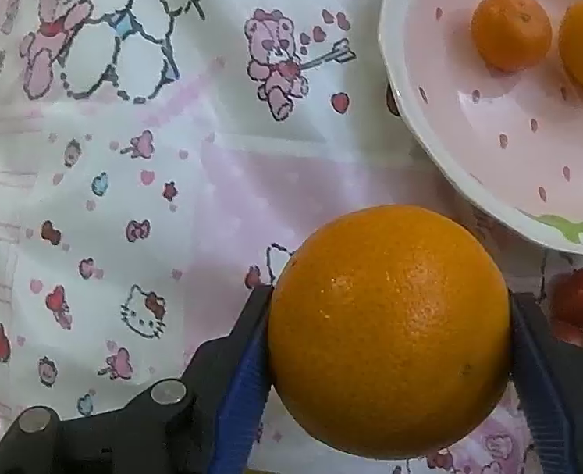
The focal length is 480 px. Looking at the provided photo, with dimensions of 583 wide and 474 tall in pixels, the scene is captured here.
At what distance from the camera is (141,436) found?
2.83 inches

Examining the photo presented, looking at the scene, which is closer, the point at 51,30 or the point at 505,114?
the point at 51,30

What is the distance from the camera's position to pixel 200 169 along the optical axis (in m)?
0.19

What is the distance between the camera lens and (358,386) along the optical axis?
0.09 meters

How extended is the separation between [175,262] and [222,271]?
0.059ft

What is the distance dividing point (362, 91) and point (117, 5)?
120 millimetres

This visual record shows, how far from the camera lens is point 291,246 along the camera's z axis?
195 millimetres

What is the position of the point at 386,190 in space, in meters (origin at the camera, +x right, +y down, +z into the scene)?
(0.041, -0.020, 0.204)

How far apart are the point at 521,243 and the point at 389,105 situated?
92 mm

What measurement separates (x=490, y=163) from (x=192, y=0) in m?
0.16

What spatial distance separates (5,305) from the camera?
164 mm

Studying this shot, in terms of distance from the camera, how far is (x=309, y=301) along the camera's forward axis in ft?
0.32

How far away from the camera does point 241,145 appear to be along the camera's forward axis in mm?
196

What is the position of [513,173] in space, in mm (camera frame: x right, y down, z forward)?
(108, -30, 216)

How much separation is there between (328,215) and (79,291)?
10.6cm

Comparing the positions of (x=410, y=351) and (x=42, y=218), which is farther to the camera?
(x=42, y=218)

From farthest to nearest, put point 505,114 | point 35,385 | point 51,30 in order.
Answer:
point 505,114, point 51,30, point 35,385

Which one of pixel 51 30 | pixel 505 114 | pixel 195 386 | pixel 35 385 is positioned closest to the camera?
pixel 195 386

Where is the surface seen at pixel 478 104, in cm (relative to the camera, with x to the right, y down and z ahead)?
(9.4, -6.7, 22.4)

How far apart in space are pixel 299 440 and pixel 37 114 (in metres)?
0.17

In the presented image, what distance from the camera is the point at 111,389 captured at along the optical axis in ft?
0.54

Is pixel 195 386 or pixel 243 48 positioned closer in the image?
pixel 195 386

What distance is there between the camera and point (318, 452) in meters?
0.18
